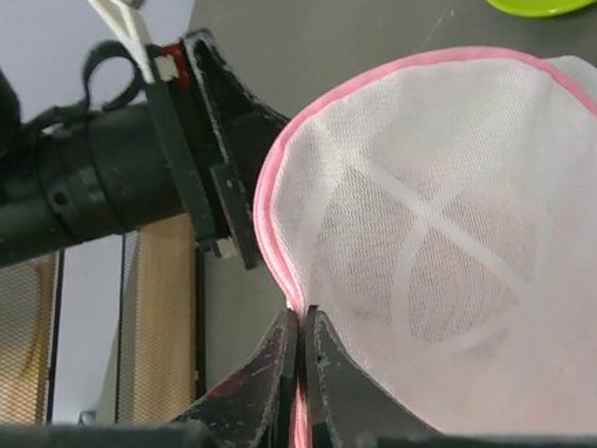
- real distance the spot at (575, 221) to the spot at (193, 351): 47.7 cm
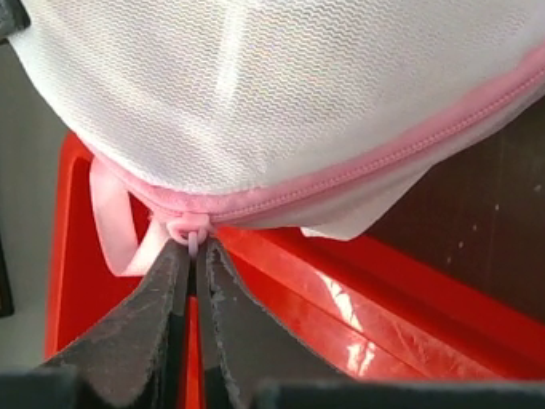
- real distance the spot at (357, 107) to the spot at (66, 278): 22.3 cm
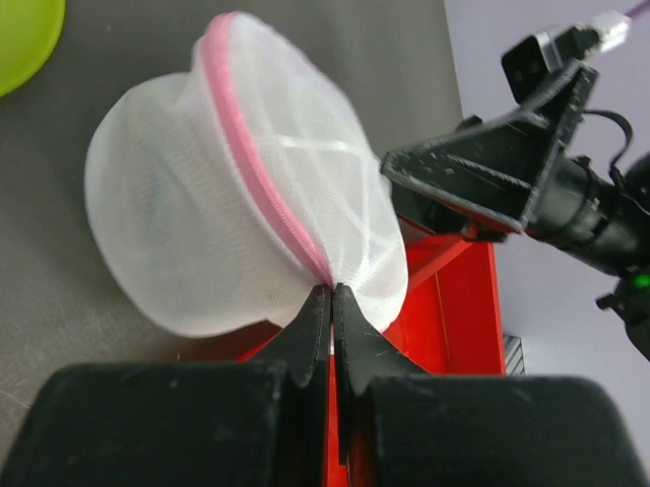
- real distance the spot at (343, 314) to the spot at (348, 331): 1.4 cm
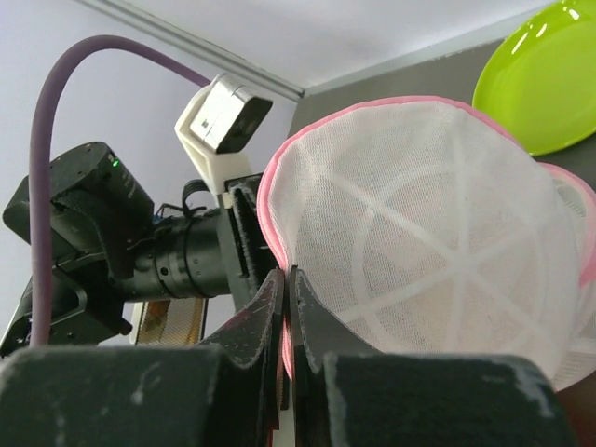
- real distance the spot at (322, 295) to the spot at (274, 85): 79.1 cm
